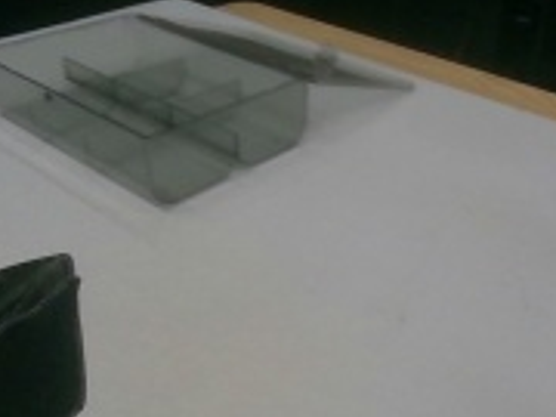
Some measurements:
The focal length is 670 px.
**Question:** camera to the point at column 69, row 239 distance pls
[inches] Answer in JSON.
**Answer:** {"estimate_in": 13.8}

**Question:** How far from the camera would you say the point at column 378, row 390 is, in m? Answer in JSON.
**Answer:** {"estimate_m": 0.259}

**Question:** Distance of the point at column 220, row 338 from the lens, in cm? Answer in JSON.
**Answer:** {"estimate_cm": 28.7}

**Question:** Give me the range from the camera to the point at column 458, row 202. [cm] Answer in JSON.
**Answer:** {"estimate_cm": 37.7}

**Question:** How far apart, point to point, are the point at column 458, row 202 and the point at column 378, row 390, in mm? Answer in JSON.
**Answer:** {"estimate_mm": 154}

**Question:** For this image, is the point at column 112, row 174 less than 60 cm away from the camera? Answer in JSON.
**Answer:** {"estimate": true}

